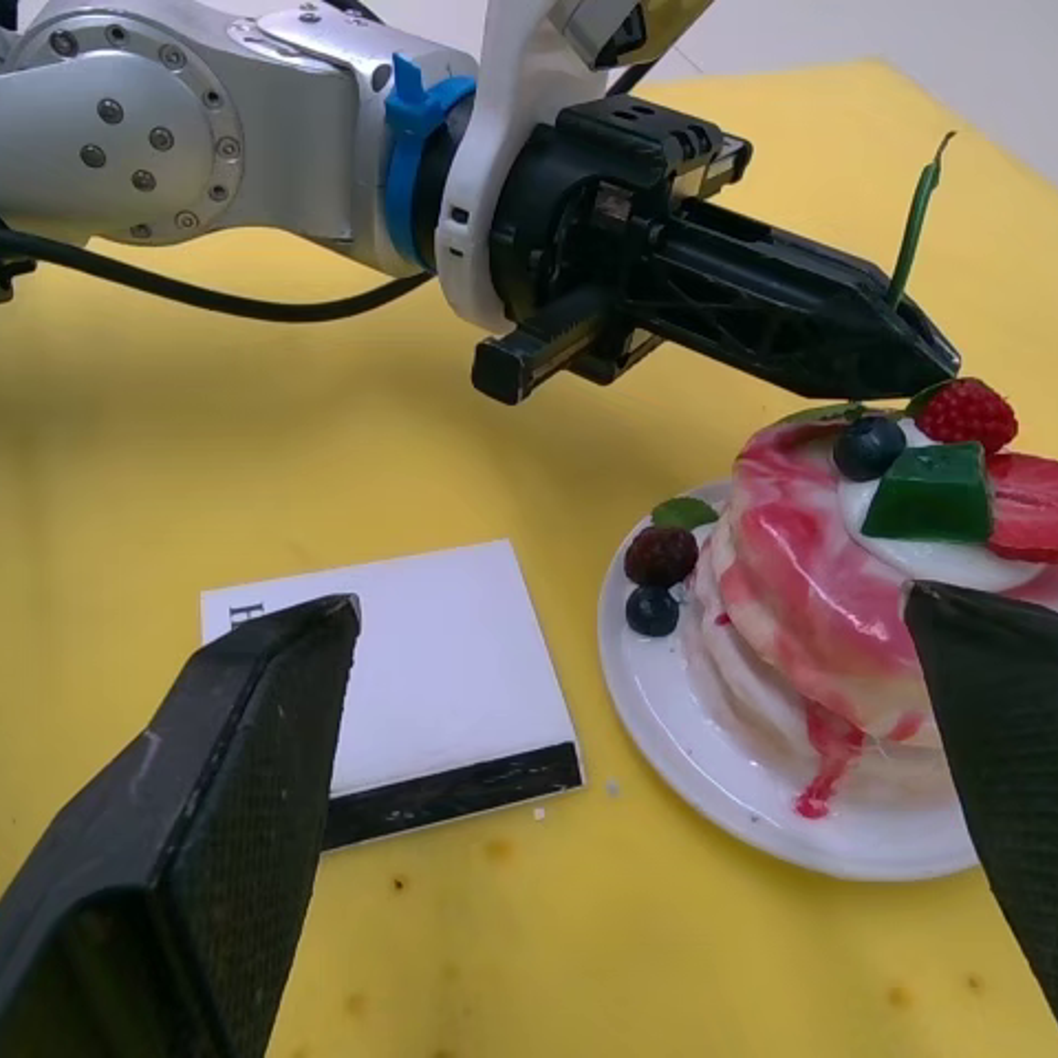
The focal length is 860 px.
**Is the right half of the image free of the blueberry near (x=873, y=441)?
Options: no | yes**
no

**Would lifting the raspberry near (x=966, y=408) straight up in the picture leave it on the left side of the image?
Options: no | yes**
no

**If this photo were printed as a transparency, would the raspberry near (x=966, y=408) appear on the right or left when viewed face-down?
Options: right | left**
left

